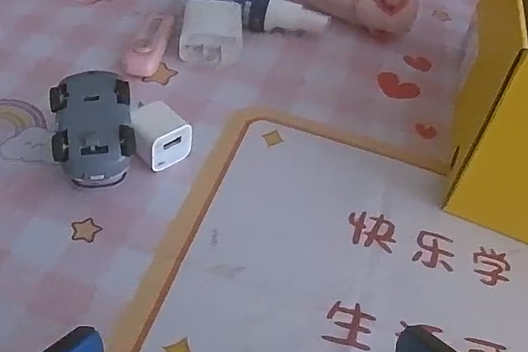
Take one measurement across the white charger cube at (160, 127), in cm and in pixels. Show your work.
Actual size: about 3.8 cm
Opposite edges: (152, 102), (172, 165)
Size in pixels = sqrt((172 - 152)^2 + (165 - 102)^2) = 66 px
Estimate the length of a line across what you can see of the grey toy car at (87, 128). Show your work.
Actual size: about 3.9 cm
Opposite edges: (57, 130), (132, 127)
Size in pixels = sqrt((132 - 57)^2 + (130 - 127)^2) = 75 px
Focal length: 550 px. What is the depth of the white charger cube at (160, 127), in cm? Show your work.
Distance = focal length * actual size / size in pixels = 550 * 3.8 / 66 = 31.7 cm
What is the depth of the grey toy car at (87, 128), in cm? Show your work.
Distance = focal length * actual size / size in pixels = 550 * 3.9 / 75 = 28.6 cm
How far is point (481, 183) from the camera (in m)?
0.293
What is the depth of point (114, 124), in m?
0.276
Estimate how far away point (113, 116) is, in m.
0.277
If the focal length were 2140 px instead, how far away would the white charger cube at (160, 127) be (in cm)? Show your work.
Distance = focal length * actual size / size in pixels = 2140 * 3.8 / 66 = 123.2 cm
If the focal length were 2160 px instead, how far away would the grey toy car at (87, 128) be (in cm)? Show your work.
Distance = focal length * actual size / size in pixels = 2160 * 3.9 / 75 = 112.3 cm
